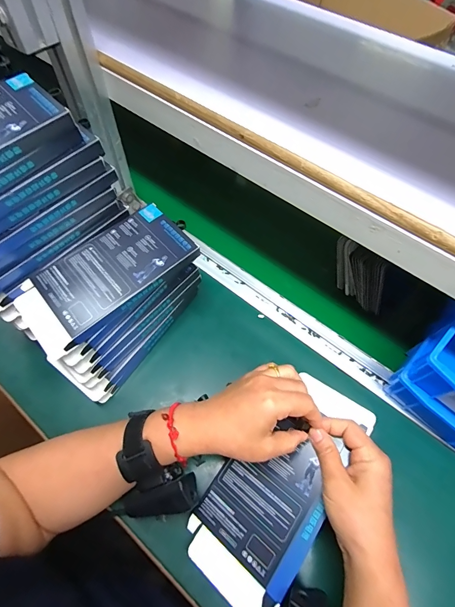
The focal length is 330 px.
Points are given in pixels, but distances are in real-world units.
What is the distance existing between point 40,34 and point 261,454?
1.565ft

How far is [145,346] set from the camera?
1.408ft

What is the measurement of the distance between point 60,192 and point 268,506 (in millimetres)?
389

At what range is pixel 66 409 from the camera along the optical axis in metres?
0.416

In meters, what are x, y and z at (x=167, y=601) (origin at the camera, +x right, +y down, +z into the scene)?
(-0.064, 0.320, 0.368)

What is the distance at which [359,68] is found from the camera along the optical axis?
1.443 ft

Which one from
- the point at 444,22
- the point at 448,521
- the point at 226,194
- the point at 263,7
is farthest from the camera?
the point at 444,22

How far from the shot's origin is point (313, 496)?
0.340 metres

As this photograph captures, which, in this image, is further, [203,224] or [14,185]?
[203,224]

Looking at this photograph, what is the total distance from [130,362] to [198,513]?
0.183 metres

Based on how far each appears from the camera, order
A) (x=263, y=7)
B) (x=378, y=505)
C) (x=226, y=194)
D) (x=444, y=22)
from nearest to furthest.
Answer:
(x=378, y=505) < (x=263, y=7) < (x=226, y=194) < (x=444, y=22)

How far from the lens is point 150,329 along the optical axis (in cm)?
41.7

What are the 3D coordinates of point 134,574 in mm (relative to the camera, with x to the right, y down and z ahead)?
(-109, 317, 399)

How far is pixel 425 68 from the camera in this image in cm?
40.6

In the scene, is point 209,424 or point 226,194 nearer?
point 209,424

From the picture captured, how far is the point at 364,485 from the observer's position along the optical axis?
30.5 centimetres

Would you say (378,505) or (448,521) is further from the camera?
(448,521)

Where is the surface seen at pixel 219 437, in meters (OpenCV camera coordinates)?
(-0.007, 0.124, 0.310)

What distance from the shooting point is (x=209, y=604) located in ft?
1.083

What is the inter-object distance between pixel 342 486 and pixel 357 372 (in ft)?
0.596

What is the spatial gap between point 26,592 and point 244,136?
424 millimetres

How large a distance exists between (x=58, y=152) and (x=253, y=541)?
16.94 inches

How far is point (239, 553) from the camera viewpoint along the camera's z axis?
0.335m
